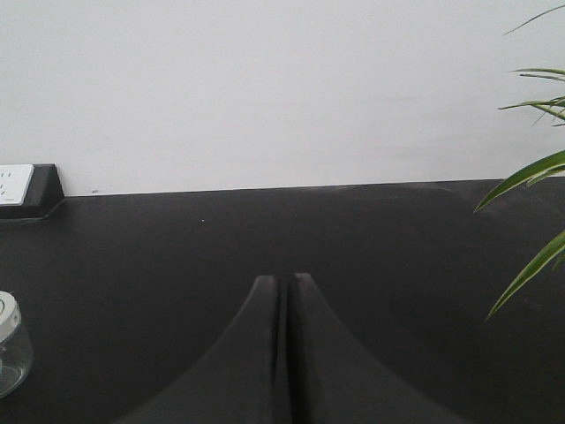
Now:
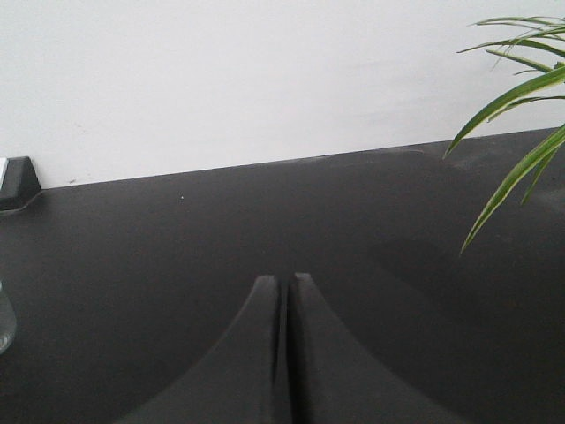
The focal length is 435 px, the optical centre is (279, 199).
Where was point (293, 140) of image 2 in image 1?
[319, 167]
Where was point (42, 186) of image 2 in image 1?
[66, 194]
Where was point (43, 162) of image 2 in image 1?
[68, 170]
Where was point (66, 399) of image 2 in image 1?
out of view
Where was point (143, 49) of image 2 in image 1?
[177, 67]
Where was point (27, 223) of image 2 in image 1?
[48, 235]
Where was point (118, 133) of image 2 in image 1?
[145, 146]
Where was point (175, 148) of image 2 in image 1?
[199, 165]
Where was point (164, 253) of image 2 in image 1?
[180, 285]
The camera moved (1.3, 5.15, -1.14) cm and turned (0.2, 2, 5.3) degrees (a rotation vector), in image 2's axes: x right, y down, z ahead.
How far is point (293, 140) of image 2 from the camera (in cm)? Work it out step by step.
In image 1: (319, 167)
Lens distortion: small
With the camera's turn undone = (319, 167) rotated by (-0.2, -2, -5.3) degrees = (301, 166)
Shift in y = 166 - 140 = 26 px
Pixels from centre = 166 - 199 = -33 px
Depth = (focal length * move down - pixels from centre * move ahead) / shift = (435 * 5.15 - (-33) * (-1.14)) / 26 = (2240.25 - 37.62) / 26 = 2202.63 / 26 = 84.7 cm
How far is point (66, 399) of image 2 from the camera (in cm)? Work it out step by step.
In image 1: out of view, so can't triangulate
Depth ≈ 36.3 cm
